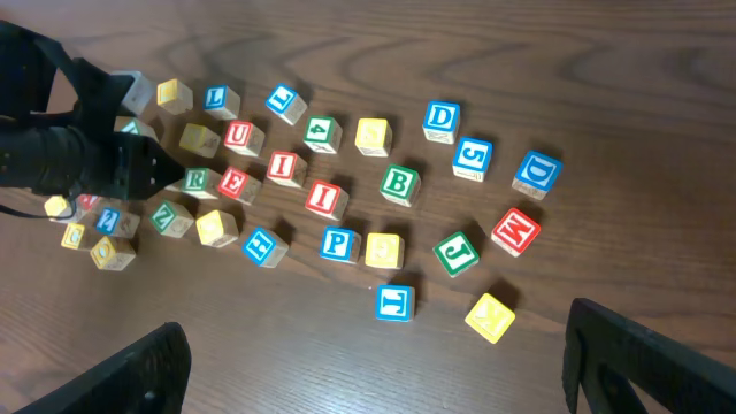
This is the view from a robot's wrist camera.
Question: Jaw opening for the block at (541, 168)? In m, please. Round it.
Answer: 0.03

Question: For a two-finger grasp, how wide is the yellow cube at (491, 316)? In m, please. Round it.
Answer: 0.03

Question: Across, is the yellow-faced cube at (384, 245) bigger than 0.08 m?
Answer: No

